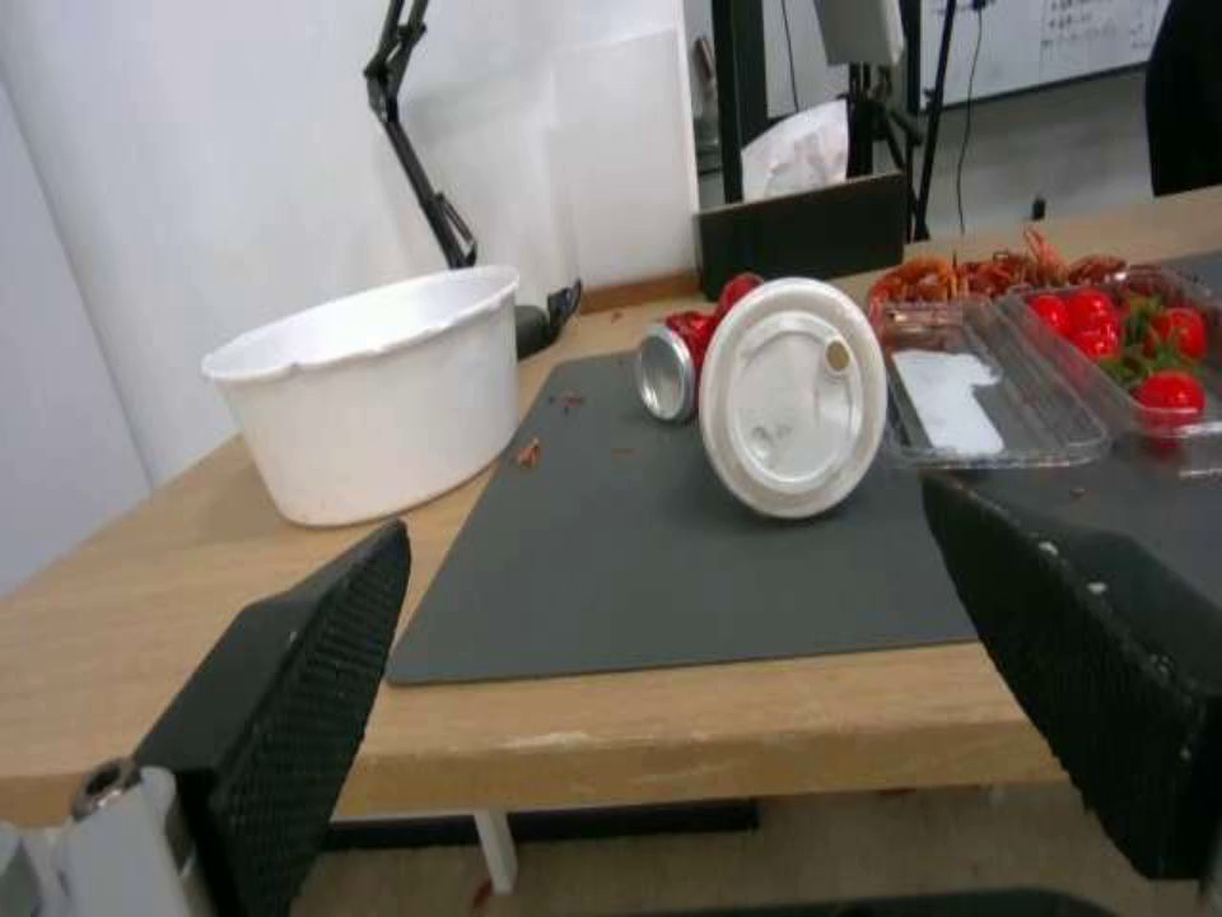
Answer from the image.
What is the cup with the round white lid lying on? A dark grey mat
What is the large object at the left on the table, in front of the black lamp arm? It is a big white open tub.
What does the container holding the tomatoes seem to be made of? It seems to be made of clear plastic.
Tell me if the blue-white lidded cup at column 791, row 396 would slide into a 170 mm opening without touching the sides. yes
